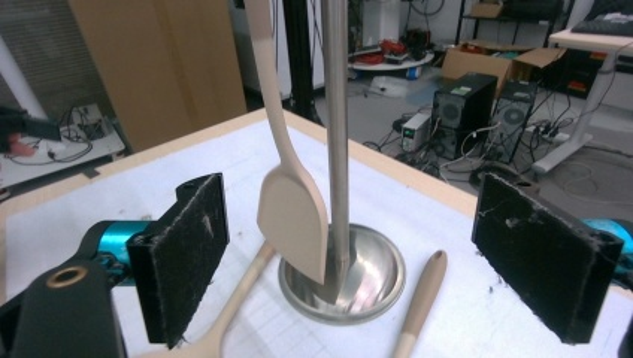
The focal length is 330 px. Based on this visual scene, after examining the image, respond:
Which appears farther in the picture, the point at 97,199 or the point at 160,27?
the point at 160,27

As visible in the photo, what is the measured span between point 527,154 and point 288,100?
4.922 ft

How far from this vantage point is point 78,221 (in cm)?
49.0

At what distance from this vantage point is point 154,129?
1884 mm

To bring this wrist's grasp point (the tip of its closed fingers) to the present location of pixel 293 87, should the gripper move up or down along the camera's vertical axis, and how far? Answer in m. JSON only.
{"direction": "up", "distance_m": 0.443}

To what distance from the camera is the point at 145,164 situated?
61.7 cm

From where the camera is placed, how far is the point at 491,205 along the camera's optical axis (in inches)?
3.44

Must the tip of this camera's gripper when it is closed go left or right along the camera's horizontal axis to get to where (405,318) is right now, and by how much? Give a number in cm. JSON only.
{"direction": "right", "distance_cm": 7.8}

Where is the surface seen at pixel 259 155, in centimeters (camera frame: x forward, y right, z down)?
(61.7, -11.0, -4.2)

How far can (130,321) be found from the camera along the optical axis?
0.342 meters

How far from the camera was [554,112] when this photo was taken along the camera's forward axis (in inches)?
82.32

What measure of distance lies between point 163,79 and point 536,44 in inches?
104.60

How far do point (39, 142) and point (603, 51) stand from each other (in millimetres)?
2881

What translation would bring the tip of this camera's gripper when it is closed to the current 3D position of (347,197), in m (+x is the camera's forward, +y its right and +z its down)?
(0.214, 0.021, 0.013)

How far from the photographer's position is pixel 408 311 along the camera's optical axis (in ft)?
1.068

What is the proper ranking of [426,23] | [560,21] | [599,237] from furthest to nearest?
[426,23]
[560,21]
[599,237]

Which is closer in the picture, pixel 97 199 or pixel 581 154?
pixel 97 199

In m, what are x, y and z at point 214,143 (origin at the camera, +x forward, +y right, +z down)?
(0.672, -0.213, -0.071)

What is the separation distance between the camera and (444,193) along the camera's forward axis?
0.509 m

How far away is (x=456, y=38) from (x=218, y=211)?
3.307 metres

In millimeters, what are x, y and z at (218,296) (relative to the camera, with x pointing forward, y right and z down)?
(362, -110, 132)

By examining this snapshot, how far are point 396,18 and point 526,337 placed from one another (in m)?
2.996

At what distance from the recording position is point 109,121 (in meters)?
2.190

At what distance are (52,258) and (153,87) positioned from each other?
1.586 metres

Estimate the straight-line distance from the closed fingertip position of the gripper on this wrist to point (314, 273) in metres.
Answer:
0.190

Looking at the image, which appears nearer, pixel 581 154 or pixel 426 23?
pixel 581 154

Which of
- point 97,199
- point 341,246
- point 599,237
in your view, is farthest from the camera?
point 97,199
